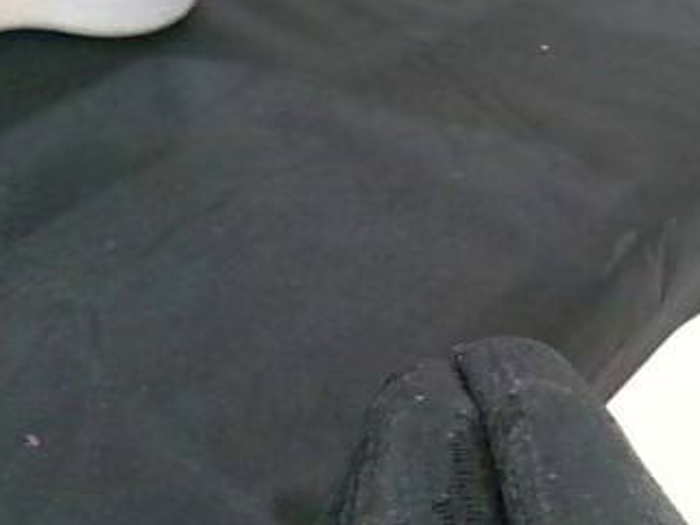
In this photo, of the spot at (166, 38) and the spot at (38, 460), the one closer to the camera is the spot at (38, 460).
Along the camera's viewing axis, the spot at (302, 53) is 10 inches out.
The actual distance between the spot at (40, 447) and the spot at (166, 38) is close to 5 inches.
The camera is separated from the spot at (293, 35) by 10 inches.
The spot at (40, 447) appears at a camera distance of 5 inches.
